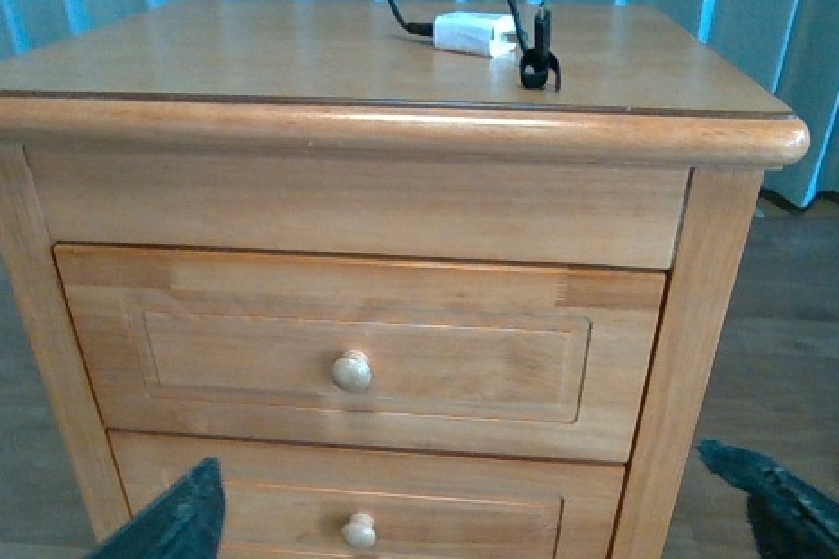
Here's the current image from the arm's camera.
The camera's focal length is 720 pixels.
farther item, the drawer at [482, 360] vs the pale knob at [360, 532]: the pale knob
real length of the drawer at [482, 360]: 366 millimetres
